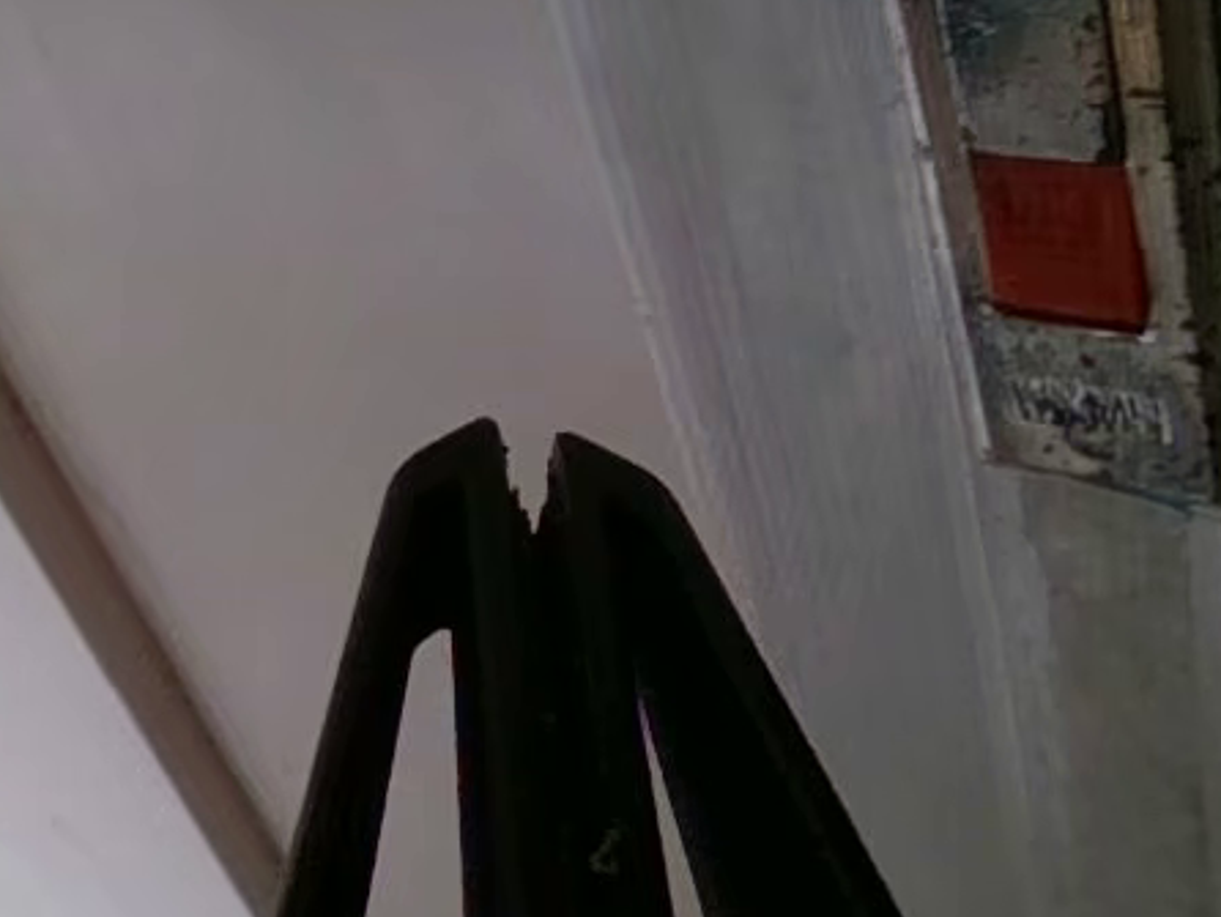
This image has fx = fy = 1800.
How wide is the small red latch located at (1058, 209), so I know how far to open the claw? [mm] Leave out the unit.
11
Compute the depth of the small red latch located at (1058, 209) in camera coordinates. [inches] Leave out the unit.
5.4
